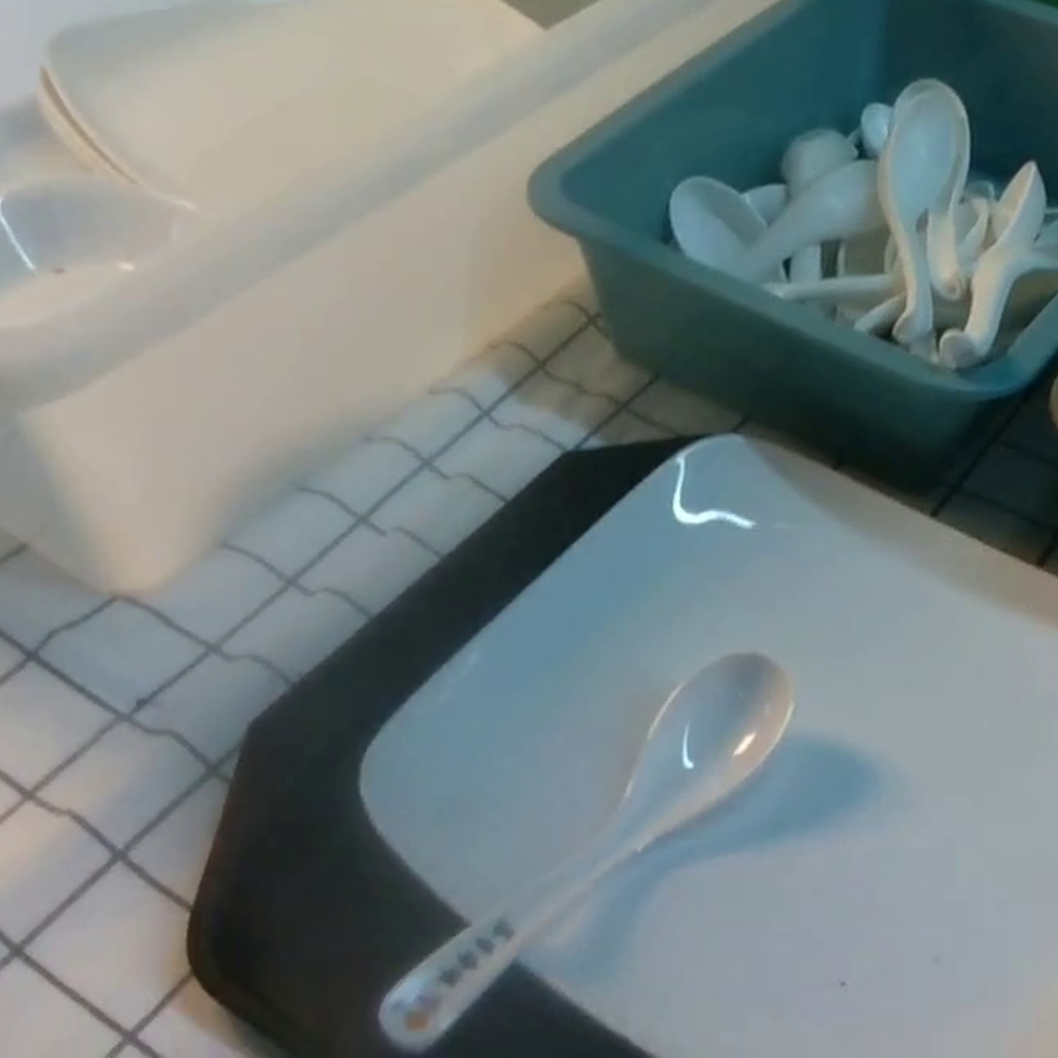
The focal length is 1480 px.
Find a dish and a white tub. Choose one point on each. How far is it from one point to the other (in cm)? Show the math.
Dish: pixel (221, 94), depth: about 76.8 cm
White tub: pixel (112, 421), depth: about 48.0 cm
Offset across the image: about 19.5 cm
Depth offset = 76.8 - 48.0 = 28.8 cm
Distance = sqrt(offset across the image^2 + depth offset^2) = sqrt(19.5^2 + 28.8^2) = 34.8 cm
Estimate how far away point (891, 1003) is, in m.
0.46
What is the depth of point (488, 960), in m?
0.45
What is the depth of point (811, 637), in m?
0.56
